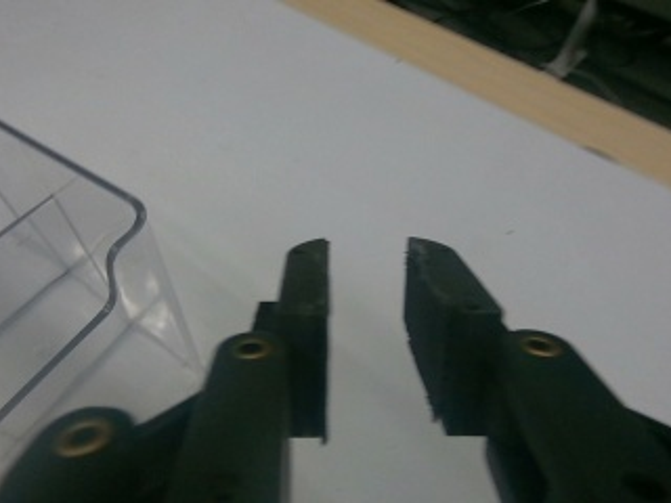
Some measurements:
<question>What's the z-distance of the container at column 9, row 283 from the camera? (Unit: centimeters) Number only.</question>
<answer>20</answer>
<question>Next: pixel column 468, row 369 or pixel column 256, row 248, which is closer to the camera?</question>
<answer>pixel column 468, row 369</answer>
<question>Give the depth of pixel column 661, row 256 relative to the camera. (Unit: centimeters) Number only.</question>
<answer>24</answer>
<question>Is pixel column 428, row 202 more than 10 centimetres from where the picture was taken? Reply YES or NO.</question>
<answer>YES</answer>
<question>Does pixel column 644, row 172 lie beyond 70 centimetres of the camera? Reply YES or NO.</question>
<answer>NO</answer>
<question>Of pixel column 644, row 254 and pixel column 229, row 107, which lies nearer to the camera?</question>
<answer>pixel column 644, row 254</answer>
